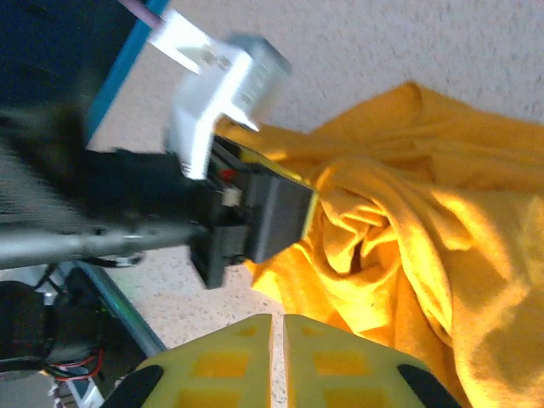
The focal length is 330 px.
Ignoring sideways offset, the cloth at 425,212 is ahead of the fingertips along the tool axis by 0.097 meters.
Compared with the jaws, the cloth at 425,212 is off to the right.
